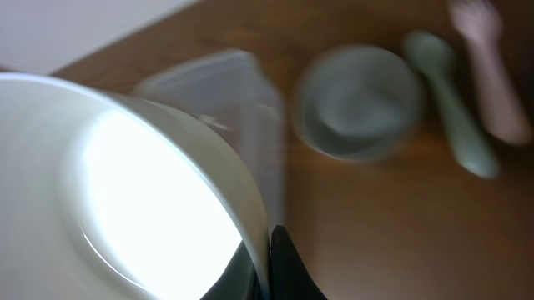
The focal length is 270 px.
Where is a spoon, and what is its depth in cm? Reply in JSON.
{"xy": [429, 52], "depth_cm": 28.5}
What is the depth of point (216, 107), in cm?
41.6
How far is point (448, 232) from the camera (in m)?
0.241
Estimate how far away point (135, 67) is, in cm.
56.6
